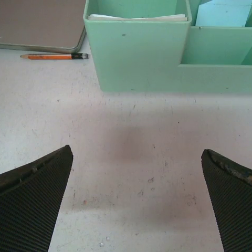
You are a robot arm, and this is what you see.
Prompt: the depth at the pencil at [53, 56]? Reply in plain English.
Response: Approximately 25.8 centimeters.

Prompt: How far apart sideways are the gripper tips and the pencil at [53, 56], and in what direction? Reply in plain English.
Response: Roughly 10.7 centimeters to the left for the pencil at [53, 56].

